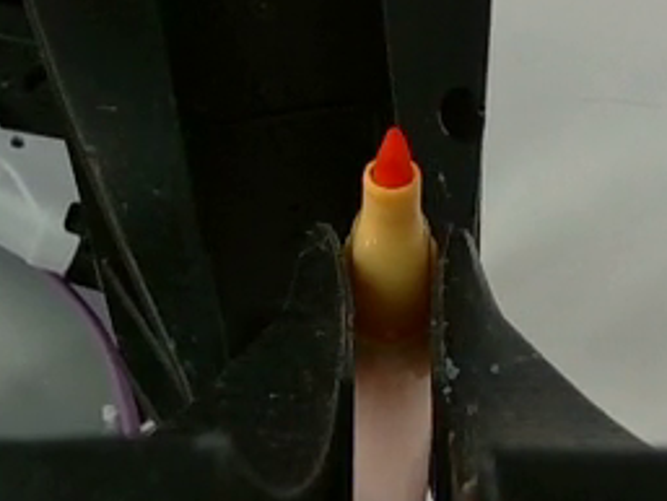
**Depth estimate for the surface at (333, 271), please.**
Roughly 12.8 centimetres from the viewpoint.

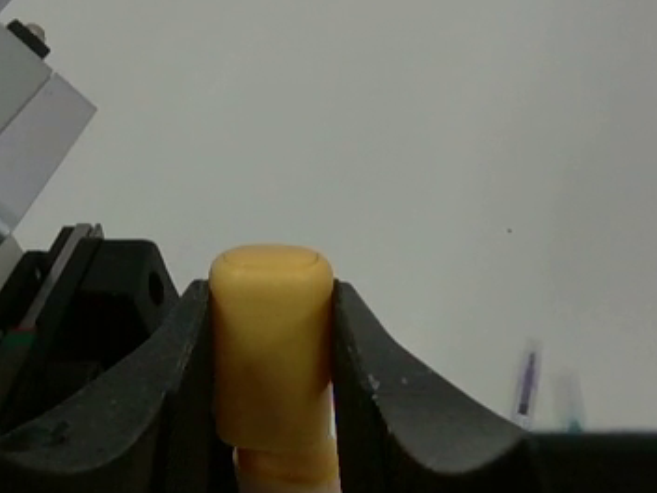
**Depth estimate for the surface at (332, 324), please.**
Roughly 13.8 centimetres from the viewpoint.

